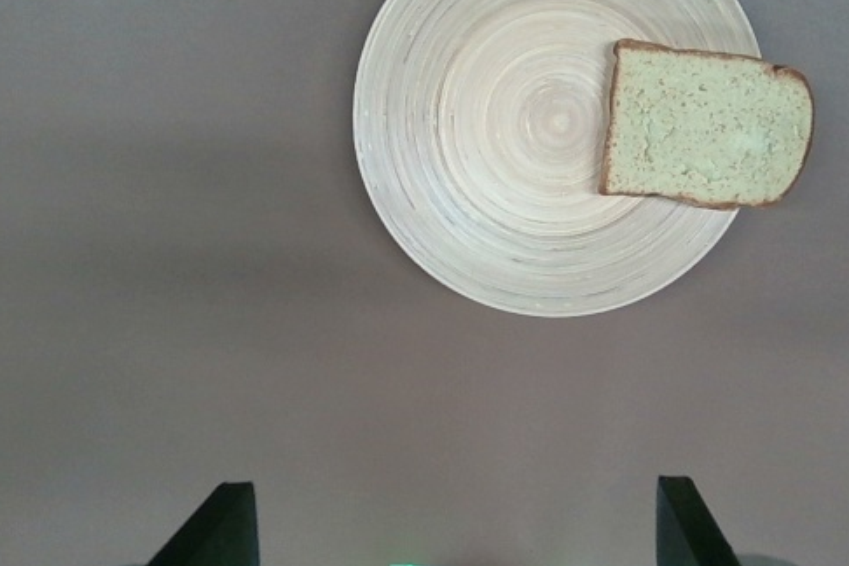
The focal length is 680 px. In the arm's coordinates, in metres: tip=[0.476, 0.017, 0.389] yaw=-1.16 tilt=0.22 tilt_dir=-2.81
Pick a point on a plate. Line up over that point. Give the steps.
Plate: at (516, 126)
Going straight down, the gripper lands at: (497, 168)
Error right in the picture: about 0.014 m
Error up in the picture: about 0.032 m
Picture right, in the arm's axes = (cos(yaw), sin(yaw)) = (cos(-1.16), sin(-1.16)) = (0.399, -0.917)
Picture up, in the arm's axes = (-sin(yaw), cos(yaw)) = (0.917, 0.399)
Move = error right * picture right + error up * picture up = 0.014 * (0.399, -0.917) + 0.032 * (0.917, 0.399) = (0.035, 0.000) m
Goal = tip + move = (0.476, 0.017) + (0.035, 0.000) = (0.511, 0.017) m
Length of the move = sqrt(0.035^2 + 0.000^2) = 0.035 m
Lined up before moving (within 0.02 m)? 0.035 >= 0.02, so no
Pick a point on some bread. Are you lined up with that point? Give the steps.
Bread: at (703, 130)
Going straight down, the gripper lands at: (497, 168)
Error right in the picture: about 0.148 m
Error up in the picture: about 0.032 m
Picture right, in the arm's axes = (cos(yaw), sin(yaw)) = (cos(-1.16), sin(-1.16)) = (0.399, -0.917)
Picture up, in the arm's axes = (-sin(yaw), cos(yaw)) = (0.917, 0.399)
Move = error right * picture right + error up * picture up = 0.148 * (0.399, -0.917) + 0.032 * (0.917, 0.399) = (0.088, -0.123) m
Goal = tip + move = (0.476, 0.017) + (0.088, -0.123) = (0.564, -0.106) m
Length of the move = sqrt(0.088^2 + (-0.123)^2) = 0.151 m
Lined up (within 0.02 m)? 0.151 >= 0.02, so no
